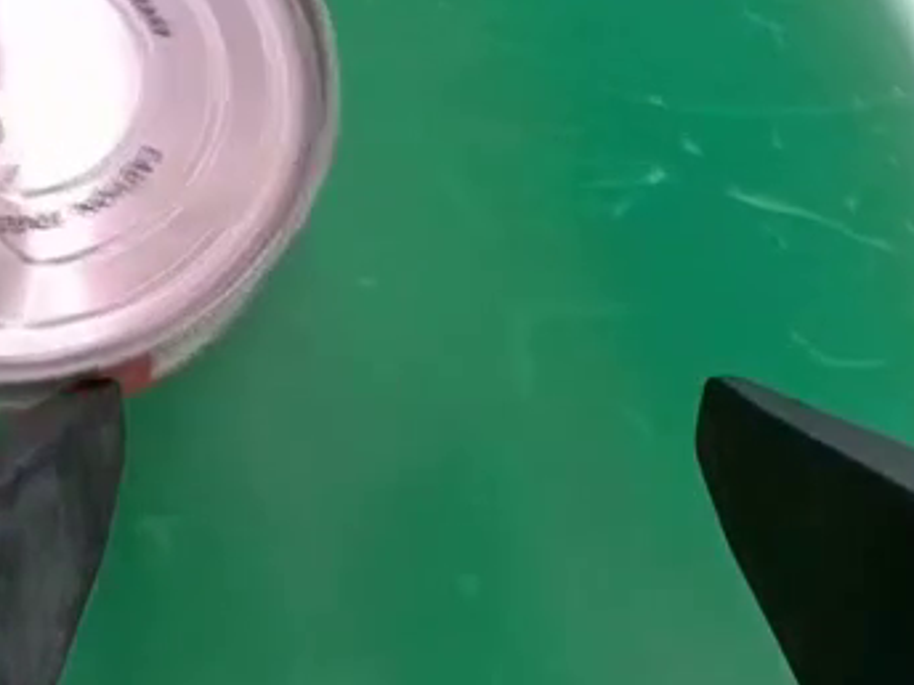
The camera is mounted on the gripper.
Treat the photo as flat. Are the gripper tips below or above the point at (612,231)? below
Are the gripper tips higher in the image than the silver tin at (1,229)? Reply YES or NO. NO
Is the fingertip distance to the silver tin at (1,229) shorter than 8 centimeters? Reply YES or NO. YES
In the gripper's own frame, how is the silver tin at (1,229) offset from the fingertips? left: 5.3 centimeters, up: 2.4 centimeters and forward: 0.6 centimeters
